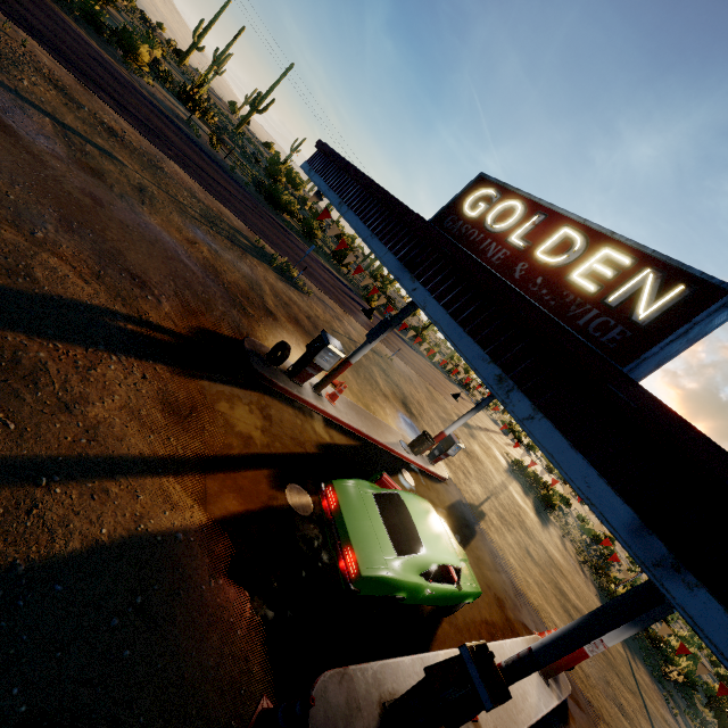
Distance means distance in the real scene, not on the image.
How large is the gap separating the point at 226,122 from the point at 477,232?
4927 centimetres

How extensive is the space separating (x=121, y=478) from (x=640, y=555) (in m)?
5.14

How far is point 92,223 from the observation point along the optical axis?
766 cm

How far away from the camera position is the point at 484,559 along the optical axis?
514 inches

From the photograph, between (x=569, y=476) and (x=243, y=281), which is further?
(x=243, y=281)

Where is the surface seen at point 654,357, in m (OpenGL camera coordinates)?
(3.56, 0.08, -4.46)

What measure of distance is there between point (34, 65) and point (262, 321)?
9756 mm

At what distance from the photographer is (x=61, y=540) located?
11.5 feet

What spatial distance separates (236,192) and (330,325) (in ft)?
33.5

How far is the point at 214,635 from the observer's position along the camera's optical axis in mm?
4066

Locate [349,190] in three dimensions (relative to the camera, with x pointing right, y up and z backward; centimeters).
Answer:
(-27, 324, -681)

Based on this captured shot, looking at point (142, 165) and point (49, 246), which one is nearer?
point (49, 246)

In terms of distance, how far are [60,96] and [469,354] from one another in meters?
14.5

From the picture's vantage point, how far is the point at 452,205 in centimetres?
808

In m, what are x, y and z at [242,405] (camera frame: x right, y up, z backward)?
(-2.51, -0.86, -7.54)

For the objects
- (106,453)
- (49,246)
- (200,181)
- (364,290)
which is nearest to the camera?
(106,453)

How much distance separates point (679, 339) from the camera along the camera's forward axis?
4375 mm

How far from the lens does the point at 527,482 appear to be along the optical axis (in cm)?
3578

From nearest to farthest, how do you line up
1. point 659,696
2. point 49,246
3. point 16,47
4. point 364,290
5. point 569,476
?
point 569,476 < point 49,246 < point 16,47 < point 659,696 < point 364,290

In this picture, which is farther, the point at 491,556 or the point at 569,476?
the point at 491,556

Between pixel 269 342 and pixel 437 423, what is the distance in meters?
14.3

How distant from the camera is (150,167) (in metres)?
12.5

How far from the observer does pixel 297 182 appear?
5369 cm
